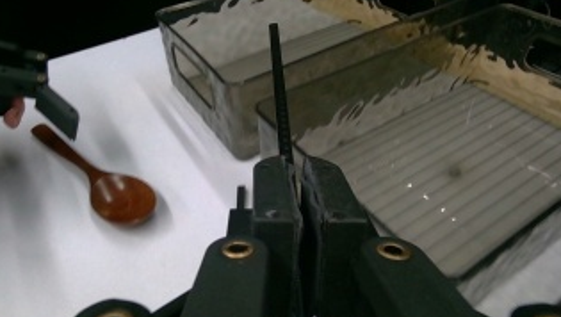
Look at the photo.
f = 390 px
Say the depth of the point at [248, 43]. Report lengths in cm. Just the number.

43.5

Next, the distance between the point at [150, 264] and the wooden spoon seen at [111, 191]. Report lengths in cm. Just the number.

6.6

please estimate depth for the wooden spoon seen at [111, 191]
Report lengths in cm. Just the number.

27.8

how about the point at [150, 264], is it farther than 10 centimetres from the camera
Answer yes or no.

yes

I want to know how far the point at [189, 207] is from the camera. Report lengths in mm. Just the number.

286

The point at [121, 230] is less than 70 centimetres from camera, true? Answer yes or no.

yes

